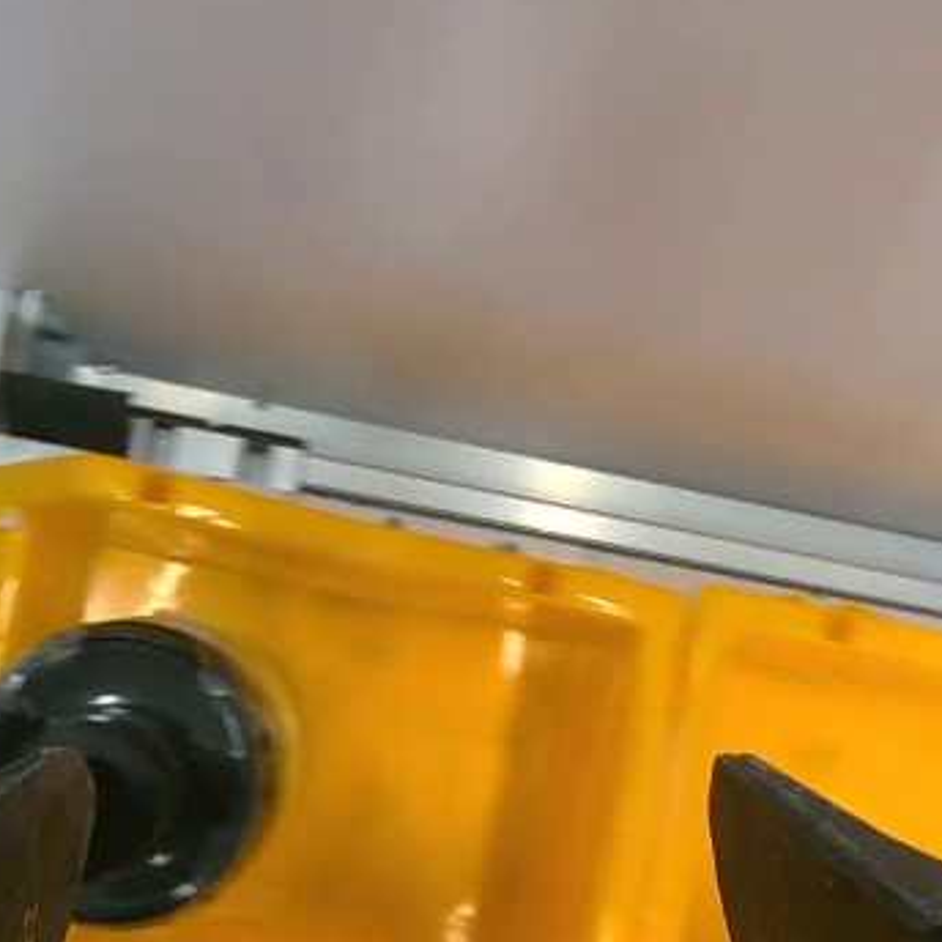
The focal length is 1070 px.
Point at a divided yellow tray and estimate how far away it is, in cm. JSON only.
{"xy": [675, 735], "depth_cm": 24.2}
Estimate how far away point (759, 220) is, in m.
0.187
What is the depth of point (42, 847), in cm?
13.1
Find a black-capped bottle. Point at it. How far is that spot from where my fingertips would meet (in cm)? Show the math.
Where the fingertips would meet: at (396, 782), depth ≈ 14.8 cm
Black-capped bottle: at (124, 762), depth ≈ 16.8 cm
Forward = object depth − fingertip depth = 16.8 − 14.8 = 2.0 cm
Right of the fingertips ≈ -4.4 cm
Down from the fingertips ≈ 0.0 cm
Straight-line distance = √(forward² + right² + down²) = √(2.0² + (-4.4)² + 0.0²) = 4.8 cm
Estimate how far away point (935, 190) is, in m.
0.166
